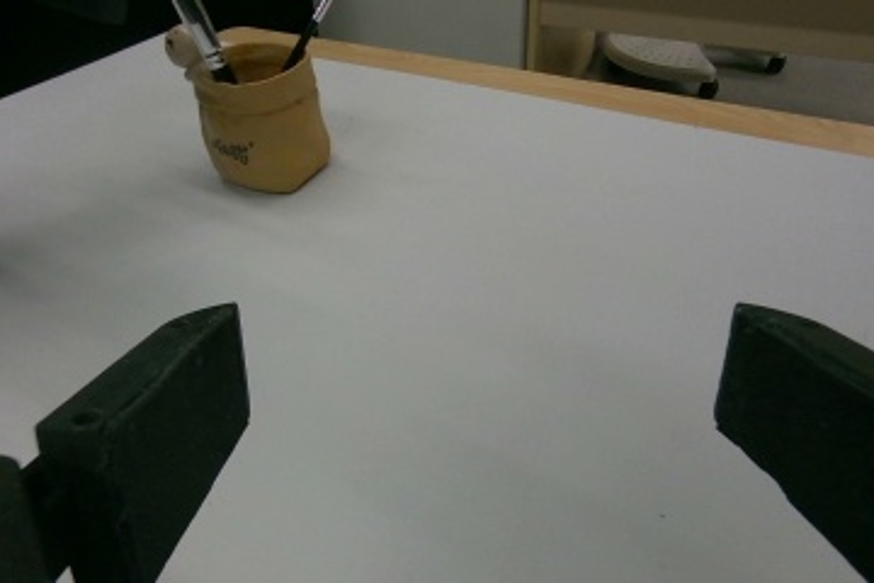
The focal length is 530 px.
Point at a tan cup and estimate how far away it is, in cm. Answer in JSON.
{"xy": [265, 132], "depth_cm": 32.6}
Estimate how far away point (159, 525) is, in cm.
6.6
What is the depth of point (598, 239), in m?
0.302
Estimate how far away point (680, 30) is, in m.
1.293
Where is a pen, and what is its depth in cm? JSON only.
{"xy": [297, 54], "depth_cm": 33.4}
